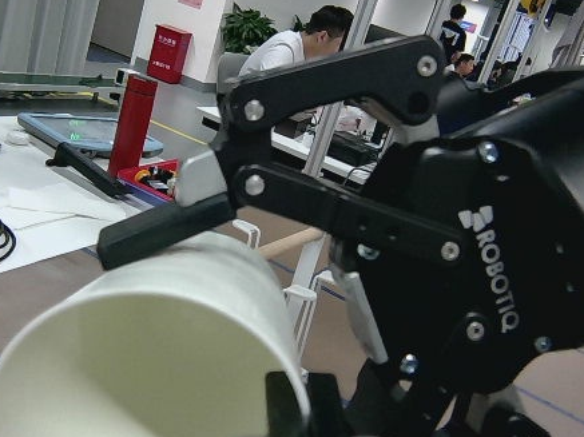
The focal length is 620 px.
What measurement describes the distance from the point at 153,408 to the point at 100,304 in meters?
0.04

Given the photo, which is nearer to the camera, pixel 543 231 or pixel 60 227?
pixel 543 231

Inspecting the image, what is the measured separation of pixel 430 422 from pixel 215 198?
9.4 cm

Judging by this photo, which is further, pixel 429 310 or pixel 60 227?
pixel 60 227

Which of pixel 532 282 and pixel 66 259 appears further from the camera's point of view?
pixel 66 259

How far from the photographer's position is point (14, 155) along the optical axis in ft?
4.12

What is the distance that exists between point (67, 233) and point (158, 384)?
0.86 meters

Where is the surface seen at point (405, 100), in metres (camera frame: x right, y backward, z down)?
(0.031, -0.171, -0.032)

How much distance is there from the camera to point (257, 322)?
0.15 metres

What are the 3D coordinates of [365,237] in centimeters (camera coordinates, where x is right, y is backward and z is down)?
(2.0, -16.9, 0.5)

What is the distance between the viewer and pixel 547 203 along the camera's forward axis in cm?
16.9

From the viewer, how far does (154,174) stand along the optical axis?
129.9cm

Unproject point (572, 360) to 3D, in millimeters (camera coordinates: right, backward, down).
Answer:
(435, -996, 219)

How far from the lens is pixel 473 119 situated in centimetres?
22.6

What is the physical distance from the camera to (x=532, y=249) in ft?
0.58

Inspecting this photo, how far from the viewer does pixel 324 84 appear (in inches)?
6.43

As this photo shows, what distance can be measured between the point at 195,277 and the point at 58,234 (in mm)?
915

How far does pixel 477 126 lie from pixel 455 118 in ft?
0.11

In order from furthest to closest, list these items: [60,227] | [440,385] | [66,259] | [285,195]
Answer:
1. [60,227]
2. [66,259]
3. [440,385]
4. [285,195]

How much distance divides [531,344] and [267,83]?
0.355 ft

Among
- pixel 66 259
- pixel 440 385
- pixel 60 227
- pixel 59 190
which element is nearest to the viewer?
pixel 440 385

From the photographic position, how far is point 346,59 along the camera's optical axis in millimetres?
164

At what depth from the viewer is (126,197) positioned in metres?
1.21
